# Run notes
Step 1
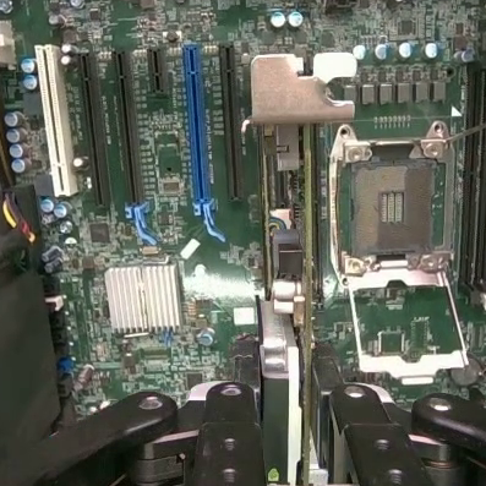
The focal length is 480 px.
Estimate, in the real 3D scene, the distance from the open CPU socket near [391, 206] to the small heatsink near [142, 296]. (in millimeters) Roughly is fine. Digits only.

165

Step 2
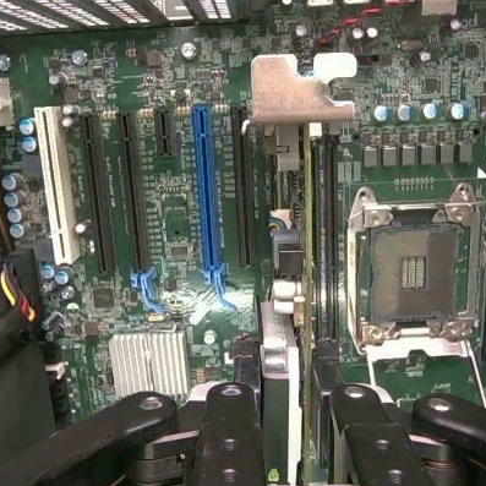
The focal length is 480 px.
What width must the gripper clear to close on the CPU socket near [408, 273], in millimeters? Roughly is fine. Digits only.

76

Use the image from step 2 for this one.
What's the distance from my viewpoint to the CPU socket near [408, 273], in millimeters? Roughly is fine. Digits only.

280

